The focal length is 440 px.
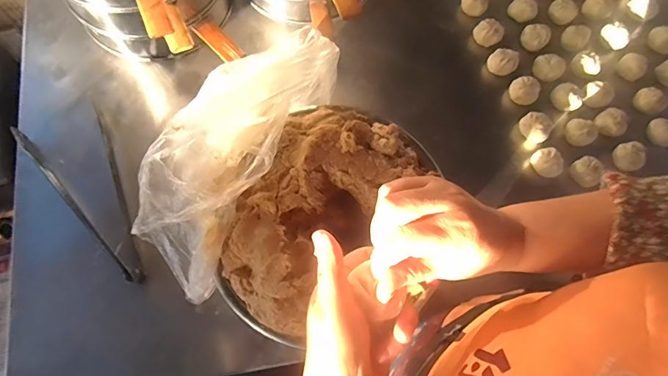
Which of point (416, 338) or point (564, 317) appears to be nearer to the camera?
point (564, 317)

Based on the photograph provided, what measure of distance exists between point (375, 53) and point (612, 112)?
14.21 inches

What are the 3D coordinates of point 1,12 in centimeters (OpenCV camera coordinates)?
(-76.3, -40.2, 101.8)

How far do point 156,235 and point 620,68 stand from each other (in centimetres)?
70.3

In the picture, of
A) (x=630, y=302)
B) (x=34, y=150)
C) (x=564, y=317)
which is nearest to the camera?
(x=630, y=302)

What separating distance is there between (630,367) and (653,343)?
0.67 inches

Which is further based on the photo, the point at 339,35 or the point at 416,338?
the point at 339,35

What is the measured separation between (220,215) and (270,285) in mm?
94

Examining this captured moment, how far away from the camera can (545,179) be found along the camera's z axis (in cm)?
64.2

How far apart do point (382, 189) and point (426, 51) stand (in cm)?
47.5

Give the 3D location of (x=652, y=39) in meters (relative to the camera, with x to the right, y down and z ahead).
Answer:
(0.510, -0.238, 0.709)

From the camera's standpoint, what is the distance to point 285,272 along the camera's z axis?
17.85 inches

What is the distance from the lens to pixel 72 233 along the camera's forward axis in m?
0.648

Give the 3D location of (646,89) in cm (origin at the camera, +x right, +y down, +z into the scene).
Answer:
(46.9, -14.8, 66.5)

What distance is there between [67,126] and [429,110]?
1.782ft

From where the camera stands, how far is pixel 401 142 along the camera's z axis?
1.747 feet

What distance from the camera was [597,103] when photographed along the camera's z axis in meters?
0.672

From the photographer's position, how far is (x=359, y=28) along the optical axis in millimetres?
712

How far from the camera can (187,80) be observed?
0.687 m

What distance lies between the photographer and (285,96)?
1.568 feet

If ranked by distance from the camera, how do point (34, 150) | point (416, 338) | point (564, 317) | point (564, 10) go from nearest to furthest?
1. point (564, 317)
2. point (416, 338)
3. point (34, 150)
4. point (564, 10)

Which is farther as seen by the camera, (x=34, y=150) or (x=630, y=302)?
(x=34, y=150)

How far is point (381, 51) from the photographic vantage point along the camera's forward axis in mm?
710
